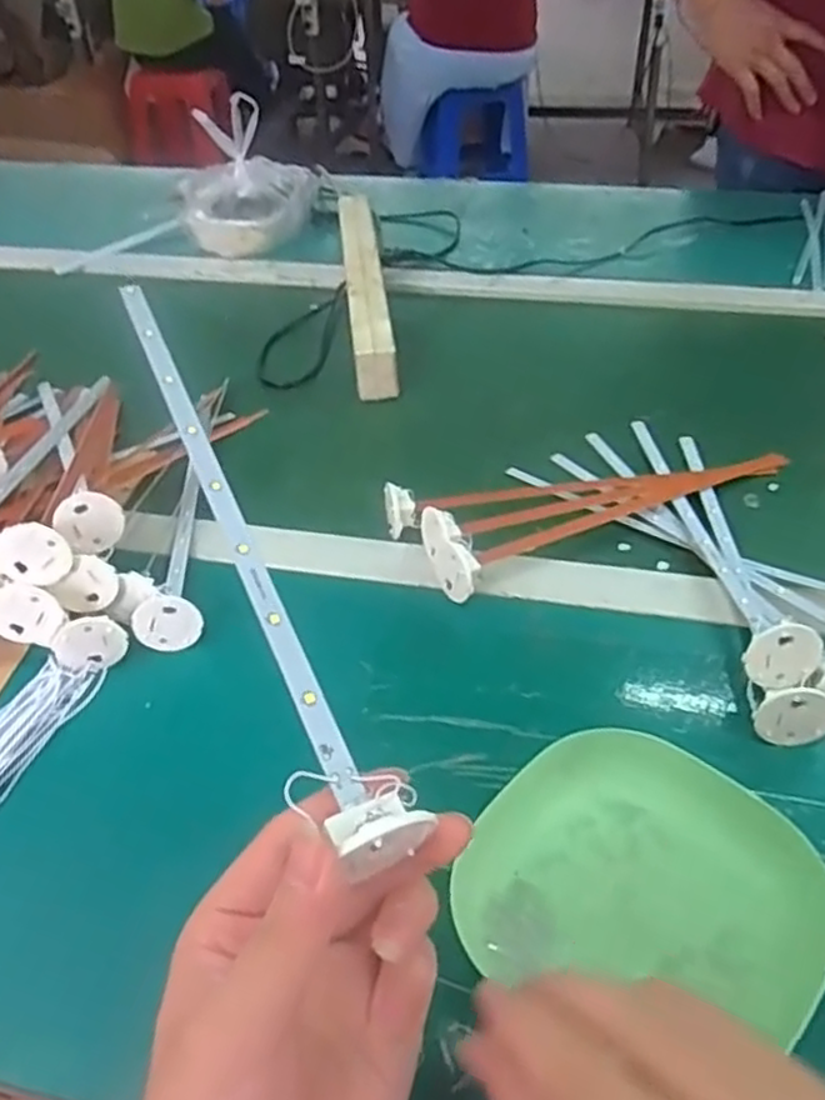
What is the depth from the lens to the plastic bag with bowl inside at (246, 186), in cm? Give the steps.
Opposite edges: (238, 92), (238, 259)
True size parallel to the image plane ≈ 19.3 cm
Apparent size = 259 - 92 = 167 px
Focal length ≈ 820 px
Depth = focal length · true size / apparent size = 820 · 19.3 / 167 = 94.8 cm
